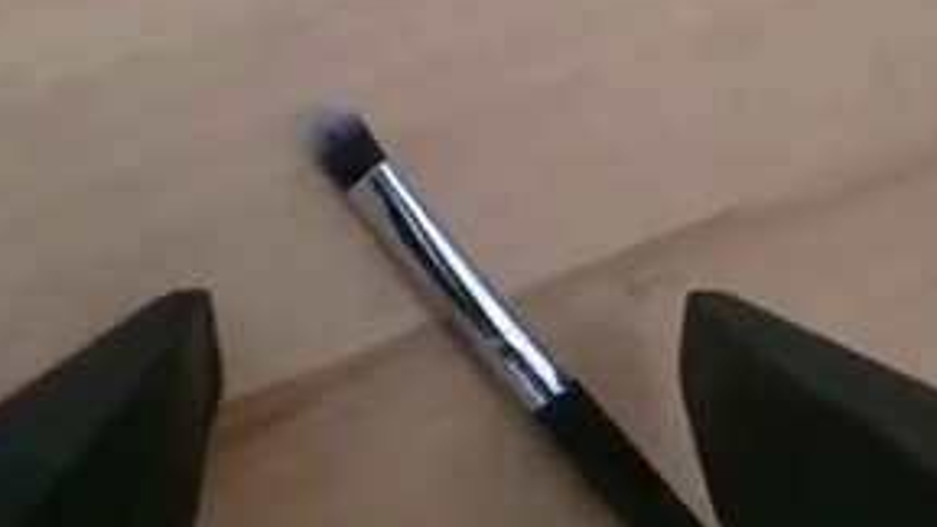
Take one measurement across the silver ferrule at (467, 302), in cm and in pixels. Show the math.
True size ≈ 3.1 cm
Opposite edges: (364, 177), (549, 400)
Apparent size = sqrt((549 - 364)^2 + (400 - 177)^2) = 290 px
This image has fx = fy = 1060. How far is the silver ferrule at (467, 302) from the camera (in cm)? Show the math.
Distance from the camera = focal length * true size / apparent size = 1060 * 3.1 / 290 = 11.3 cm
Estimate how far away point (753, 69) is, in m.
0.12
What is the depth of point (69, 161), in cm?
11.0
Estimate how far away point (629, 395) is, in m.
0.11
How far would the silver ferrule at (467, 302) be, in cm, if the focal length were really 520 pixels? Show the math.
Distance from the camera = focal length * true size / apparent size = 520 * 3.1 / 290 = 5.6 cm
